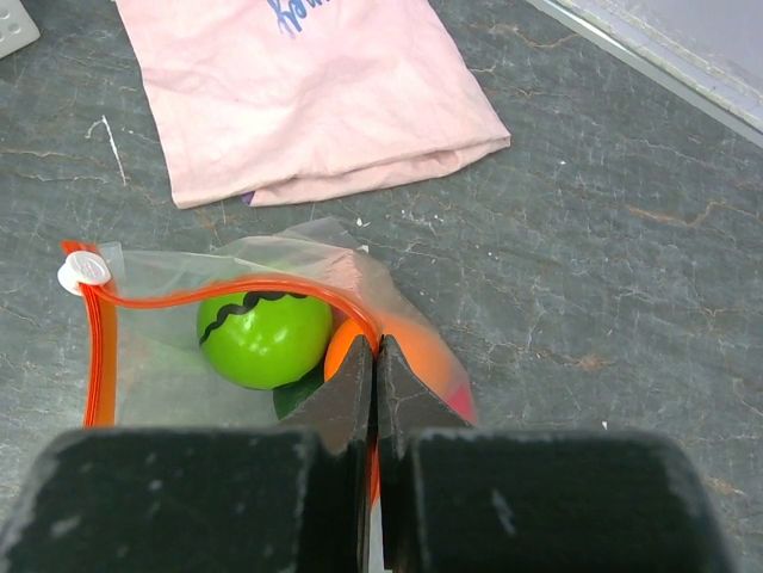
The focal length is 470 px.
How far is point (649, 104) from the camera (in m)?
0.508
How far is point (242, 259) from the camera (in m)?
0.385
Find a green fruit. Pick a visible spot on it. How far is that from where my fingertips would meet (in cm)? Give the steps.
Where the fingertips would meet: pixel (375, 340), depth ≈ 14.9 cm
Green fruit: pixel (264, 339), depth ≈ 26.7 cm
Forward = object depth - fingertip depth = 26.7 - 14.9 = 11.8 cm
Right of the fingertips ≈ -6.6 cm
Down from the fingertips ≈ 1.3 cm
Distance = √(forward² + right² + down²) = √(11.8² + (-6.6)² + 1.3²) = 13.6 cm
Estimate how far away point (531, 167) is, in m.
0.462
